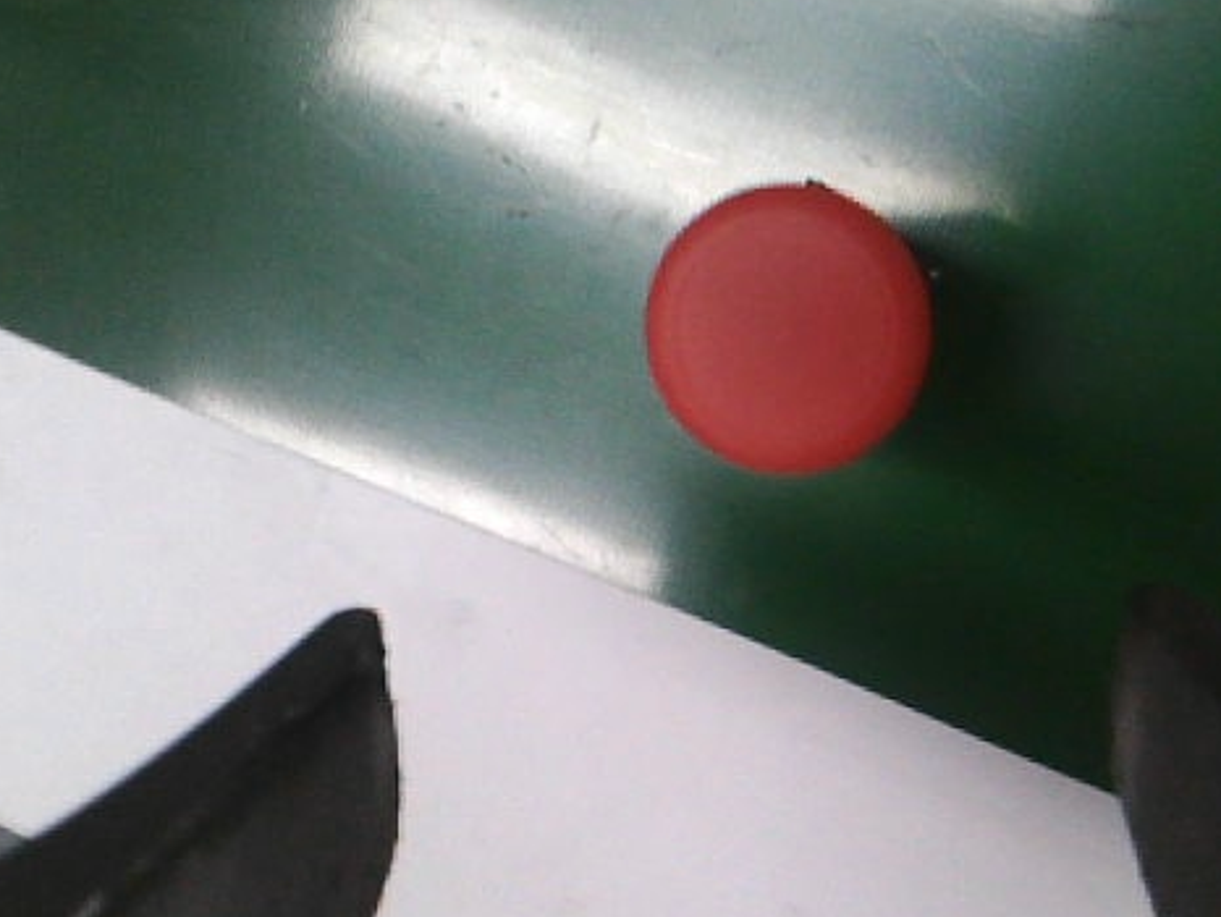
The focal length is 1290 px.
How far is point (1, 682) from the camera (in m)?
0.344
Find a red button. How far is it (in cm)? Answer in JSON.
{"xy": [787, 326], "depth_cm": 16.4}
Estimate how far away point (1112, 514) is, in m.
0.236
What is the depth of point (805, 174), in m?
0.239
